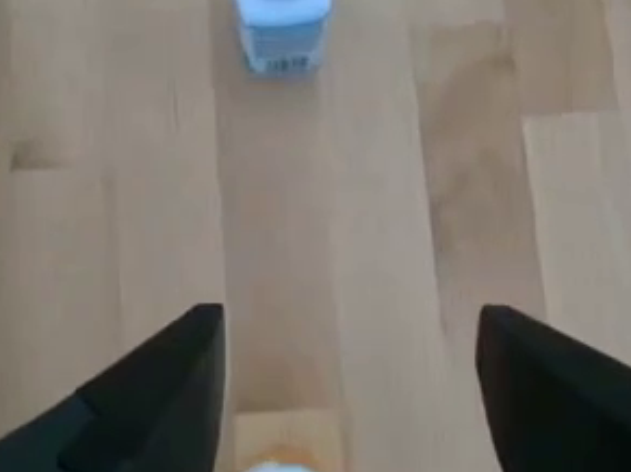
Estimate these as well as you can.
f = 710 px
how far apart point <250, 163> and point <445, 163>
Measure in centimeters.
About 9.0 cm
how far apart point <202, 390> and point <226, 202>
Measure in centimeters.
About 23.2 cm
how far apart point <317, 24> and point <168, 122>
Measure in centimeters.
About 8.6 cm
depth from camera for point <317, 24>
Measure in centimeters.
About 28.2 cm
Is point <226, 202> farther from the camera than point <202, 390>, or is it the other way around?
Point <226, 202>
How far does point <187, 1> lie from the point of view of this shot (centimeters)?
About 33.2 cm
